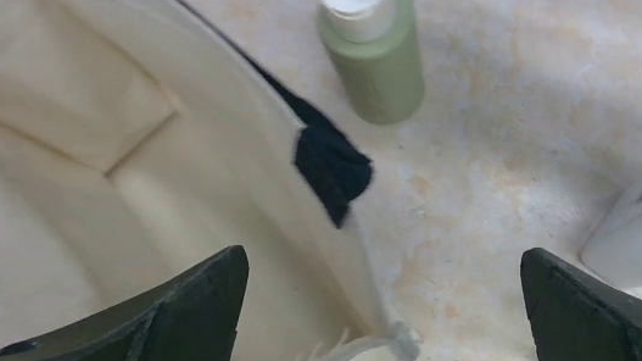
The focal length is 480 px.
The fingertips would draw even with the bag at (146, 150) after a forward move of 252 millimeters.
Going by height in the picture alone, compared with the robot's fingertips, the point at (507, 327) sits lower.
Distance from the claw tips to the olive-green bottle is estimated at 200 millimeters.
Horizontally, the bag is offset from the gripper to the left.
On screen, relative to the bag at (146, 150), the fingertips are lower.
